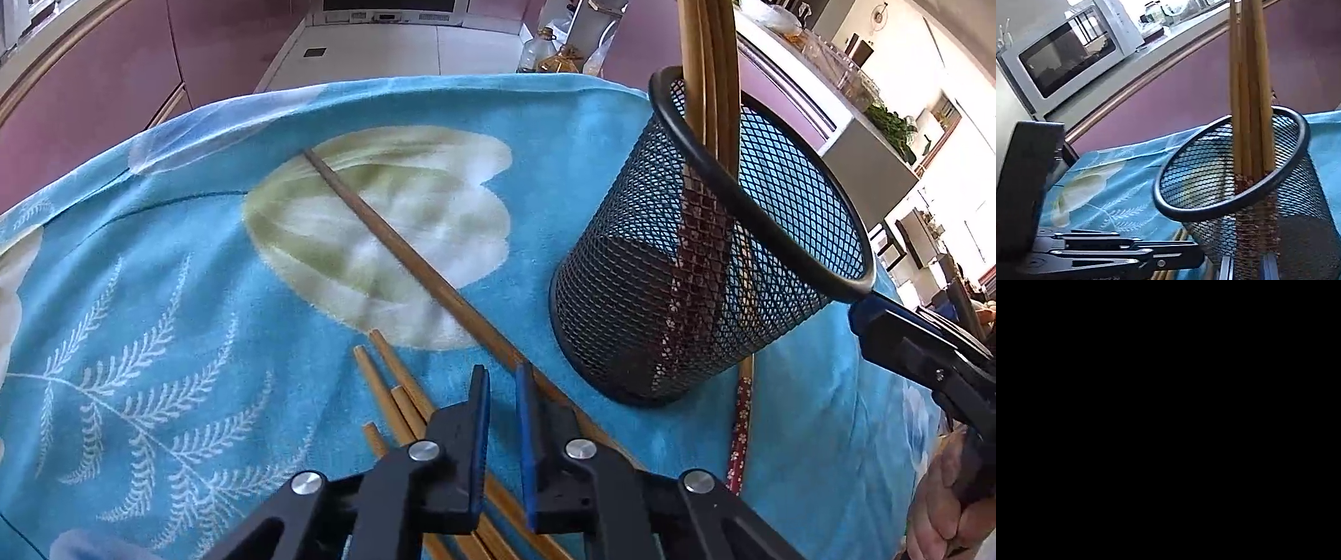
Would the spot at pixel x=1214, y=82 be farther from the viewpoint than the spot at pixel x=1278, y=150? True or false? True.
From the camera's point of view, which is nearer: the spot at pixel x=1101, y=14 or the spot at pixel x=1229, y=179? spot at pixel x=1229, y=179
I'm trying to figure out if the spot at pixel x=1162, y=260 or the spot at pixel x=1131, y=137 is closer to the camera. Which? spot at pixel x=1162, y=260
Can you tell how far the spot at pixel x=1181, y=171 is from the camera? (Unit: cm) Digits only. 20.0
